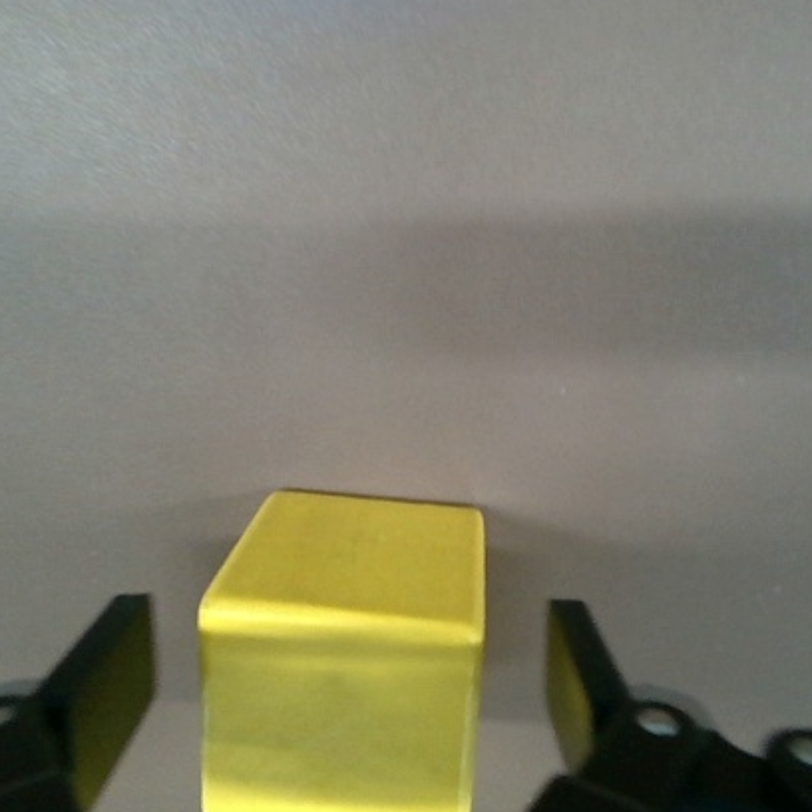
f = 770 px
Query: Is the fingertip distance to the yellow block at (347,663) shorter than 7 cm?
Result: yes
